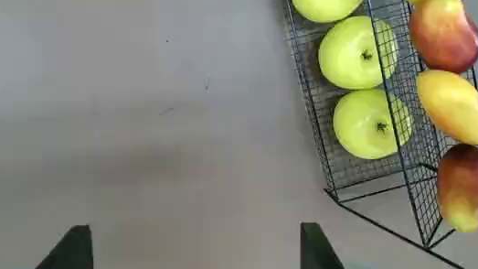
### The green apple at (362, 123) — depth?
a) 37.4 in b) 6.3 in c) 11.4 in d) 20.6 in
d)

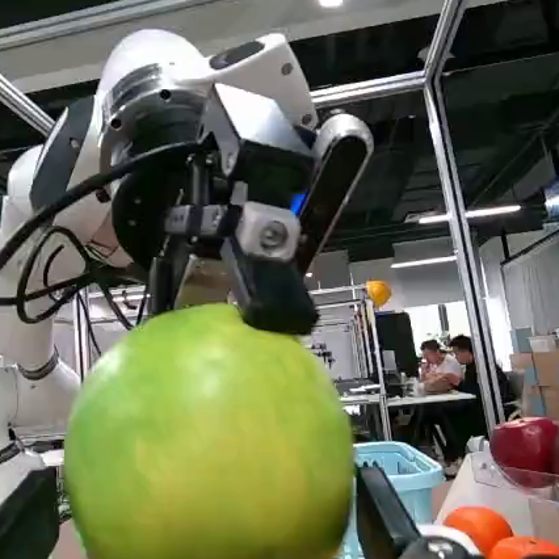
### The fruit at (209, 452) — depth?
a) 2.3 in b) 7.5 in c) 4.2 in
c)

